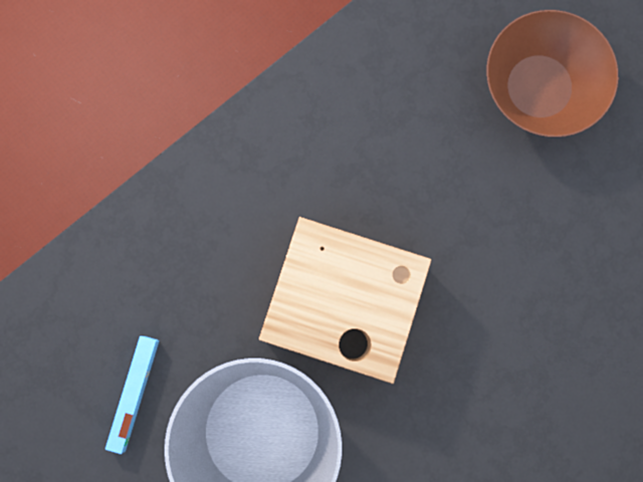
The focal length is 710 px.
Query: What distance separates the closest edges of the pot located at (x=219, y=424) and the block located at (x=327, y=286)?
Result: Approx. 1.6 centimeters
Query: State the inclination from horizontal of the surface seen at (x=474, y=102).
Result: Approx. 0 degrees
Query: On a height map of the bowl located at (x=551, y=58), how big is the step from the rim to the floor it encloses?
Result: Approx. 3.7 centimeters
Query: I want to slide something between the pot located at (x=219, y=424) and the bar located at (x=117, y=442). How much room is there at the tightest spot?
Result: Approx. 5.8 centimeters
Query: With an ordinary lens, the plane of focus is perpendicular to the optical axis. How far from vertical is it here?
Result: Approx. 83 degrees
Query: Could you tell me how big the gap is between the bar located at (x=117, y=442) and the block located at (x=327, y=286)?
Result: Approx. 9.7 centimeters
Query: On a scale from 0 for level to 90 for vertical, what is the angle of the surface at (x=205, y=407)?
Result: Approx. 78 degrees
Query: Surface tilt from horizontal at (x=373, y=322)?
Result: Approx. 0 degrees
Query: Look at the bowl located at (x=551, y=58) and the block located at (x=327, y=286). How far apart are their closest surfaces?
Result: Approx. 14.8 centimeters
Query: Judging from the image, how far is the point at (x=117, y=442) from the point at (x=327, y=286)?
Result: Approx. 23.5 centimeters
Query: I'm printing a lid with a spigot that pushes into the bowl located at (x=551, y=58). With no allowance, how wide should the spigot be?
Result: Approx. 11.8 centimeters
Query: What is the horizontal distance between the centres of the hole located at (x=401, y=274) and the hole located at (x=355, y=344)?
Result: Approx. 7.3 centimeters
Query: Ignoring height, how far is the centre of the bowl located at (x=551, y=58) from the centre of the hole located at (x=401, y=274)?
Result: Approx. 23.5 centimeters
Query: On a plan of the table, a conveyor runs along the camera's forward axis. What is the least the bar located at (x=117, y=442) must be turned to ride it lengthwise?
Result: Approx. 14 degrees
